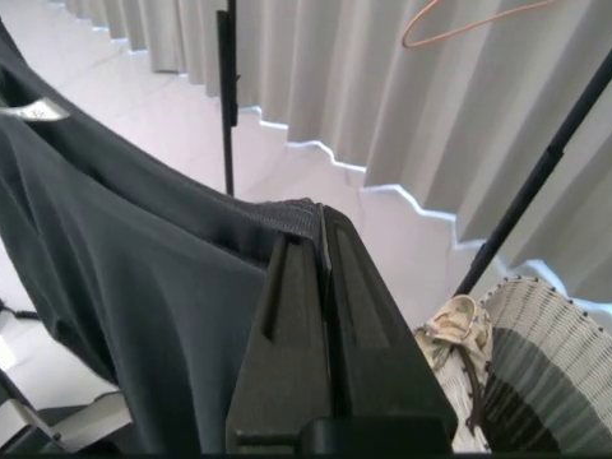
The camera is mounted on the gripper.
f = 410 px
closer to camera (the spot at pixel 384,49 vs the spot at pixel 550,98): the spot at pixel 550,98
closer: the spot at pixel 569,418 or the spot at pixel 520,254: the spot at pixel 569,418
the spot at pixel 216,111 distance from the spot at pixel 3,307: 122.4 cm
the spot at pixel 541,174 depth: 67.0 cm
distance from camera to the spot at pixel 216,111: 194.5 cm
